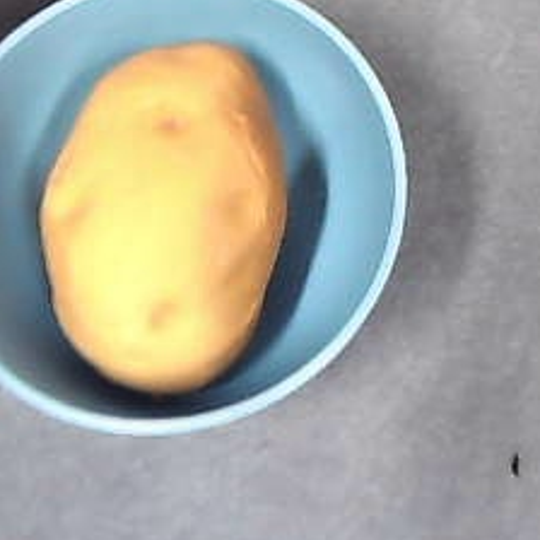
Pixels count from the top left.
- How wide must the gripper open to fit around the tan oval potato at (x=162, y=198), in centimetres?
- 6.2 cm
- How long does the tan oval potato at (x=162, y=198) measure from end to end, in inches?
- 3.5 in
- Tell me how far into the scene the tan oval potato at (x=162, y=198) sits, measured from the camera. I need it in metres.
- 0.266 m
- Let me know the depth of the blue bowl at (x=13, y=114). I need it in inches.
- 11.7 in
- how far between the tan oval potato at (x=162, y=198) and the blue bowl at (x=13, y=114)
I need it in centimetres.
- 5.9 cm
